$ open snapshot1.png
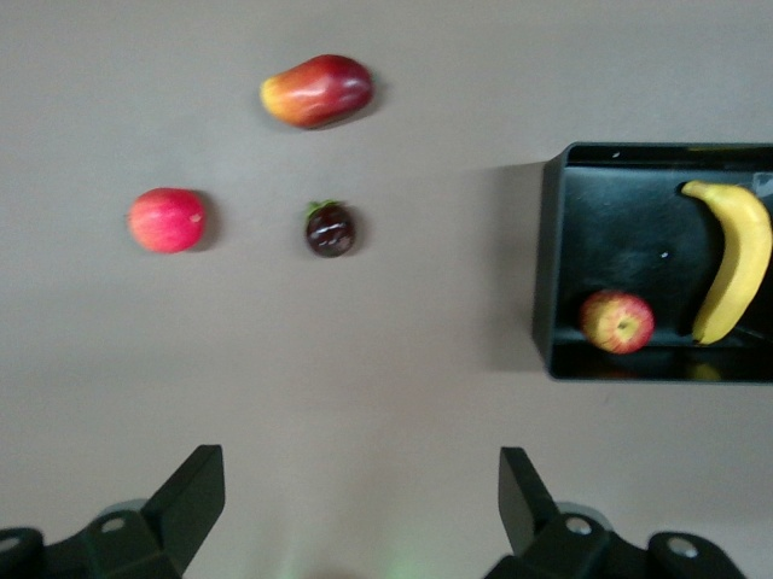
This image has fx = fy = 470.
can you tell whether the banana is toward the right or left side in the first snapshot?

right

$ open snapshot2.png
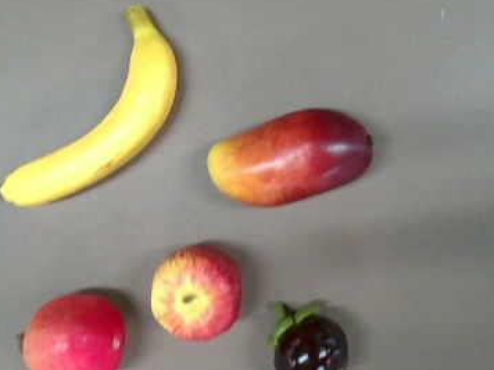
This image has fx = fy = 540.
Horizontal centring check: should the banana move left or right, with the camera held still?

right

